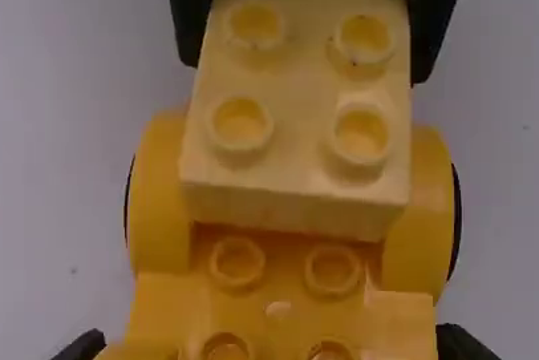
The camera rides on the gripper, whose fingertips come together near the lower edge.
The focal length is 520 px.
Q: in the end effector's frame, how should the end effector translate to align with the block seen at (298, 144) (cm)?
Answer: 0.4 right, then 4.3 up
